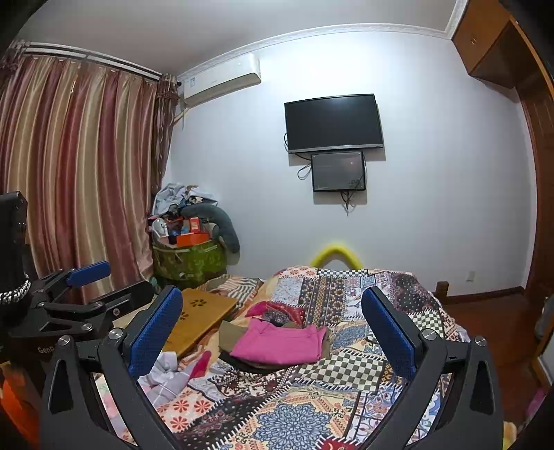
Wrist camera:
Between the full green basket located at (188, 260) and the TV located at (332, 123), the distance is 5.0 feet.
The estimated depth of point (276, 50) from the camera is 4.9 feet.
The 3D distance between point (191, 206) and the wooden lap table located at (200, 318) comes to 4.0 feet.
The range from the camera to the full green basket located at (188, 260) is 5.3 feet.
